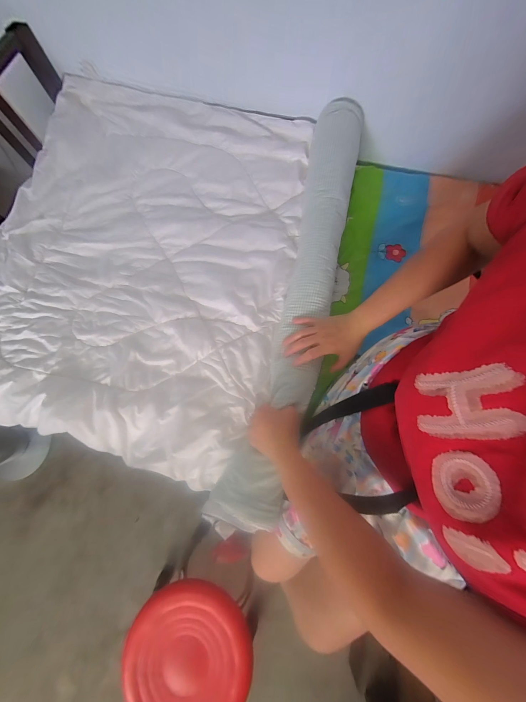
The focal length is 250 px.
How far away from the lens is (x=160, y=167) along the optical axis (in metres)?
0.703

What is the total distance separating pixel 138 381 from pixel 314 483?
17.08 inches

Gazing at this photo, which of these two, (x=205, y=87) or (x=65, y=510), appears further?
(x=65, y=510)

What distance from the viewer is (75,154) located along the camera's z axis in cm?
69.7

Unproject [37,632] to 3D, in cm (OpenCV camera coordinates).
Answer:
(-78.6, 97.9, 86.2)

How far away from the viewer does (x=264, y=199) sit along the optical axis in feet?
2.269

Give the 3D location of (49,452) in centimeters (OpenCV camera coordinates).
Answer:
(-91.8, 43.3, 106.2)

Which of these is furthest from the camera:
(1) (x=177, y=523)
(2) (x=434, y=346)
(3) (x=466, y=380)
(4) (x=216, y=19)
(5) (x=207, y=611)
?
(1) (x=177, y=523)

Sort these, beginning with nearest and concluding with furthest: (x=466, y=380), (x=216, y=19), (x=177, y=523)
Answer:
(x=466, y=380)
(x=216, y=19)
(x=177, y=523)

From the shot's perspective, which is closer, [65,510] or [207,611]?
[207,611]

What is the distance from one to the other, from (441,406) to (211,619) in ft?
2.776

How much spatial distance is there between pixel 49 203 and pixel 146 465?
2.435 ft

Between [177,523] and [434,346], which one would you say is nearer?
[434,346]

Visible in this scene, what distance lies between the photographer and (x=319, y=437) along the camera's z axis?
461mm

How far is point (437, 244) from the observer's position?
0.369 m

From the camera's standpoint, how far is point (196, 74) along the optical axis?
0.700 meters

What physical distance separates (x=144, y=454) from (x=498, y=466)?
1.848ft

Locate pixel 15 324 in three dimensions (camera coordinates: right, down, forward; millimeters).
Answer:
(-607, -65, 608)

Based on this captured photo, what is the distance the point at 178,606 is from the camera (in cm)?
65.8

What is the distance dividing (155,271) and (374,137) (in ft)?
2.309

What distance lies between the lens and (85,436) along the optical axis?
0.549 m

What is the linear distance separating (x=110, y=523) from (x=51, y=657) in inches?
15.94

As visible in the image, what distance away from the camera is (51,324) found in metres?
0.611
